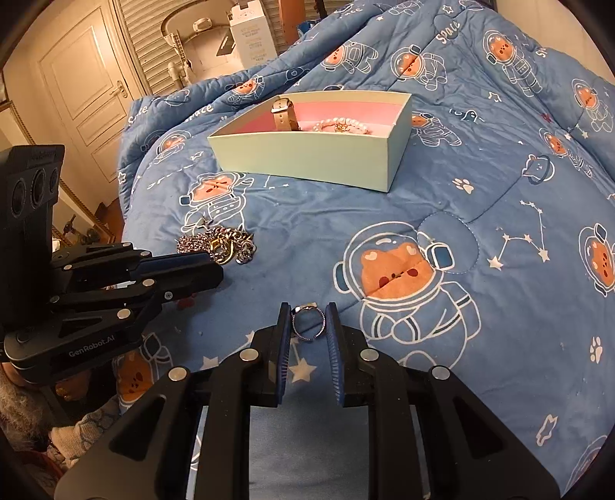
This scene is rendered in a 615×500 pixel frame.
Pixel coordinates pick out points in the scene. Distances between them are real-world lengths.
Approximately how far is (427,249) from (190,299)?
0.163m

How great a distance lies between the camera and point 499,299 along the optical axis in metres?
0.108

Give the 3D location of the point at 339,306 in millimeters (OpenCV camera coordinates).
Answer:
(19, 33, 132)

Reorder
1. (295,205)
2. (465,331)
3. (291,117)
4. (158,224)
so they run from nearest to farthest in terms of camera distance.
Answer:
1. (465,331)
2. (295,205)
3. (158,224)
4. (291,117)

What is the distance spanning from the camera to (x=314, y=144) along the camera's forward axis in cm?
17.8

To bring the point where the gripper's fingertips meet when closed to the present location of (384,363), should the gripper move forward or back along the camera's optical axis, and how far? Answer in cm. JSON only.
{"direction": "back", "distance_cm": 5.6}

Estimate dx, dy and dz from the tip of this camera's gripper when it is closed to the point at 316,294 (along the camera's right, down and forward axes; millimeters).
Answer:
(4, -9, 10)

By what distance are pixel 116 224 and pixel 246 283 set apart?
80.97 inches

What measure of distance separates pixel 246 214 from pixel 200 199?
7.0 cm

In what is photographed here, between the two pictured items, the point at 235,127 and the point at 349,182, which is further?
the point at 235,127

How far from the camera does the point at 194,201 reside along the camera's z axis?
22.4 cm

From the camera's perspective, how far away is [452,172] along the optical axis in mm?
186

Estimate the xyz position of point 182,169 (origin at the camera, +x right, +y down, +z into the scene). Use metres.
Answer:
(-0.178, -0.113, 0.291)

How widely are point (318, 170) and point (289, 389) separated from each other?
0.169 metres

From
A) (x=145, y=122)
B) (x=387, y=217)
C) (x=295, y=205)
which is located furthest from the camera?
(x=145, y=122)

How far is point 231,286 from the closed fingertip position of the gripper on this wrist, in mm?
56

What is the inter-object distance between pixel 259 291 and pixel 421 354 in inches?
4.03

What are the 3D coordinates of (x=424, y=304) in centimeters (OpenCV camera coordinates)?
(6.8, 3.2, 12.1)

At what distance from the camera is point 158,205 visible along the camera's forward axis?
23.6 cm

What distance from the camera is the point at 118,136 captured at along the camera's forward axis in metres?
1.485

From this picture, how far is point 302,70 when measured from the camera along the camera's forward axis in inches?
15.55

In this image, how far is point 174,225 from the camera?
20.5cm

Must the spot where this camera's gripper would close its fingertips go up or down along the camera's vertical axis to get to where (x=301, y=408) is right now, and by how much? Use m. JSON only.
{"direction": "down", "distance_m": 0.041}

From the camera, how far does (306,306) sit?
0.132 m

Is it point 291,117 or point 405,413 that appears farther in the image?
point 291,117

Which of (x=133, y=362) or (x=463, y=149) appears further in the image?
(x=463, y=149)

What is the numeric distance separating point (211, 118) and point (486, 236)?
0.488 m
